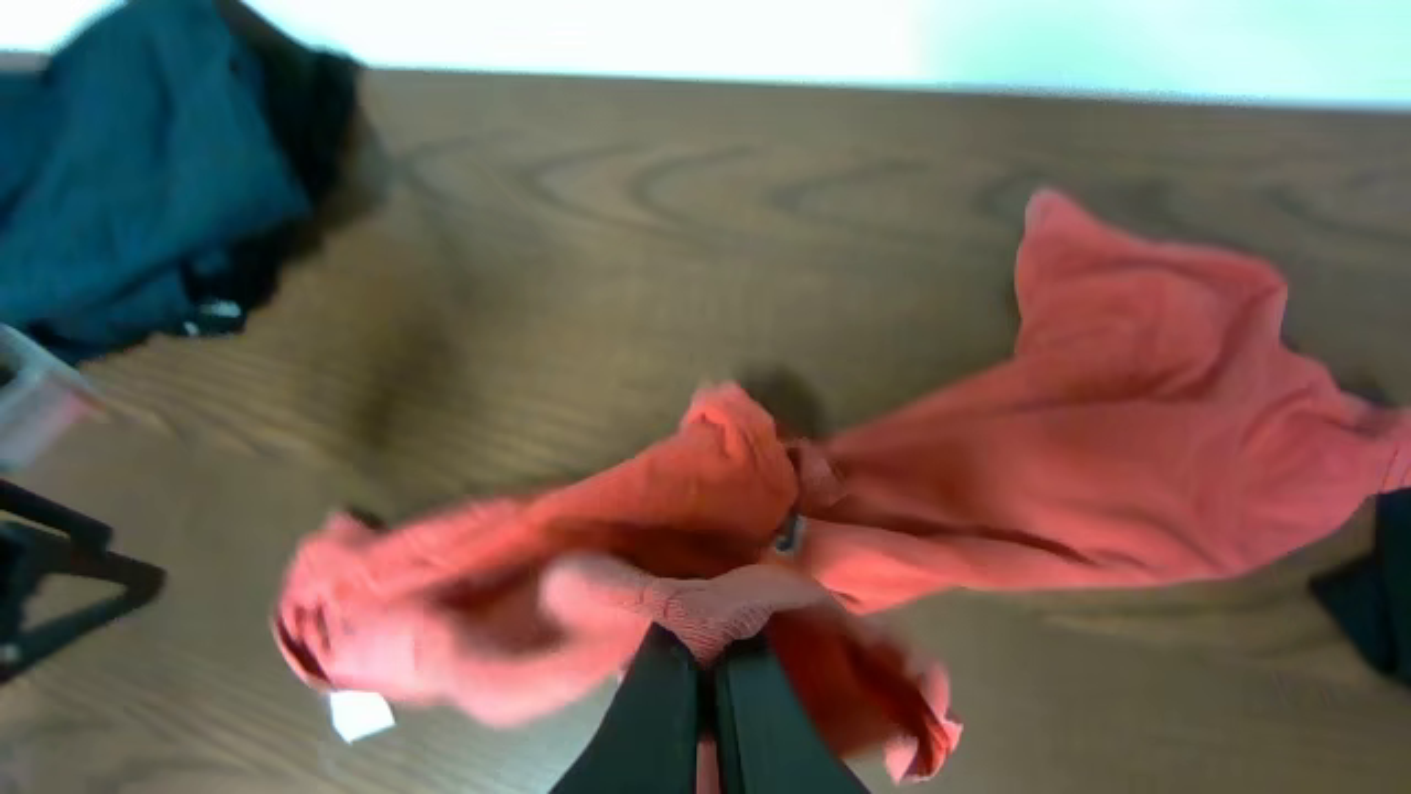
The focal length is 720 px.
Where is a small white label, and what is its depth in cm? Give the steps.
Location: (360, 709)
Opposite edges: (332, 721), (386, 702)
Apparent size = sqrt((386 - 332)**2 + (721 - 702)**2) = 57 px
True size ~ 3.5 cm
Distance from the camera = focal length * true size / apparent size = 720 * 3.5 / 57 = 44.2 cm
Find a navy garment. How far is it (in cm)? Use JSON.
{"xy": [173, 124], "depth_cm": 53.0}
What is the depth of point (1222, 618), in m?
0.36
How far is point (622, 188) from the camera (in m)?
0.53
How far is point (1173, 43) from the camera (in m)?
0.43
